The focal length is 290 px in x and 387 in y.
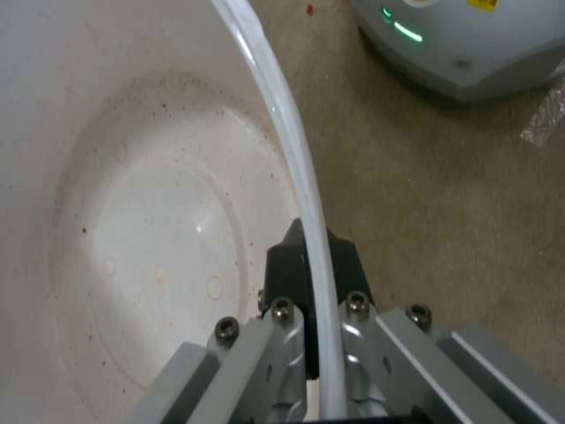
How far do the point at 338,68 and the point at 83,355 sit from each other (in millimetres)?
694

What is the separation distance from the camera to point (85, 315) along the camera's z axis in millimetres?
213

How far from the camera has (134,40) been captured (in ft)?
0.574

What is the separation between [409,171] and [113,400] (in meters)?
0.647

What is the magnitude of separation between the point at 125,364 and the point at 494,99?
74.8 cm

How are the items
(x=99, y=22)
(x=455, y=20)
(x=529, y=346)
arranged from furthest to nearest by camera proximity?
1. (x=529, y=346)
2. (x=455, y=20)
3. (x=99, y=22)

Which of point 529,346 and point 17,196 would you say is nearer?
point 17,196

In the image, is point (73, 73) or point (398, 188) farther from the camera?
point (398, 188)

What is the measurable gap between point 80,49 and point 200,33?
0.081 meters

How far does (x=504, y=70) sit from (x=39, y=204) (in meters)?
0.647

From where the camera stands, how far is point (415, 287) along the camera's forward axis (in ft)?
2.163

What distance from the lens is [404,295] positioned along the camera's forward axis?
670 millimetres

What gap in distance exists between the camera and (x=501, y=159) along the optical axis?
60.6cm

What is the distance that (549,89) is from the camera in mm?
579

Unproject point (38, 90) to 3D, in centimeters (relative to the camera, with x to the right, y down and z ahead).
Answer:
(-15.3, -5.8, 17.9)

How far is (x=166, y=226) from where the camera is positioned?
0.680 feet

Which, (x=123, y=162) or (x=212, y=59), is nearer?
(x=212, y=59)

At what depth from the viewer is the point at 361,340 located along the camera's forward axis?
9.0cm

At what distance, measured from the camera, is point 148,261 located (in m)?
0.209

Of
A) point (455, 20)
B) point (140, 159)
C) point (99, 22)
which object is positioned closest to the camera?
point (99, 22)

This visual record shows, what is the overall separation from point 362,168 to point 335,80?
183 millimetres

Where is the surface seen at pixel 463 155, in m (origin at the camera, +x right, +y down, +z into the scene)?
(0.400, -0.097, 0.631)

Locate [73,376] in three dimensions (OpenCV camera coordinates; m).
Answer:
(-0.152, 0.089, 0.208)
